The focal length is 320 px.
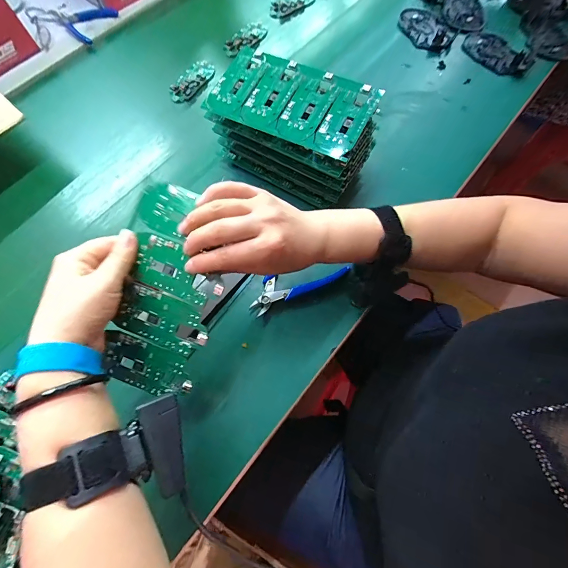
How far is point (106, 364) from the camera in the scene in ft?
1.00

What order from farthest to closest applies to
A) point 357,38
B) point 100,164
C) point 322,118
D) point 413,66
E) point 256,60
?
1. point 357,38
2. point 413,66
3. point 100,164
4. point 256,60
5. point 322,118

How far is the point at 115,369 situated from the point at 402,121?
532 millimetres

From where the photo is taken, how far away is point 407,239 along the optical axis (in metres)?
0.32

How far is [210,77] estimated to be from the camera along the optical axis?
1.828 ft

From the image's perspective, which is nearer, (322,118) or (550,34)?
(322,118)

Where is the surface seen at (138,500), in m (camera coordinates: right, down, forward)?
(-0.100, 0.149, 0.222)

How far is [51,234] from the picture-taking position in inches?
19.35

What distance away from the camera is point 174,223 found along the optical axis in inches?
11.56

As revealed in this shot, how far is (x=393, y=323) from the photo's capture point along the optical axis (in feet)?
1.73

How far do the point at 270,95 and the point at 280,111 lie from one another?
2.8 cm

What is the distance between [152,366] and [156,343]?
0.075 ft

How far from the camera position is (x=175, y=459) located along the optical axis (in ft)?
0.83

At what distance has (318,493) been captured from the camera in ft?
1.51

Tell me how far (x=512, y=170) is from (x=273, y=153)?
91.3cm

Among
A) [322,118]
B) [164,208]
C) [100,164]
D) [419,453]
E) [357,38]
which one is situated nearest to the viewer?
[419,453]

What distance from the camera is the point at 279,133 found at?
0.37m

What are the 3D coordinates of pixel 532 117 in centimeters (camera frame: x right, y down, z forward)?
(66.7, -44.7, 86.6)

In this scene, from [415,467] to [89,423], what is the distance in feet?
0.78

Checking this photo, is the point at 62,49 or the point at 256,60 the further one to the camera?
the point at 62,49

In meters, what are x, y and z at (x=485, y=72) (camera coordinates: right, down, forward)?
(0.334, -0.350, 0.534)

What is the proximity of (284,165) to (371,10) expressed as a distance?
0.49m

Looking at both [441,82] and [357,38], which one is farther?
[357,38]
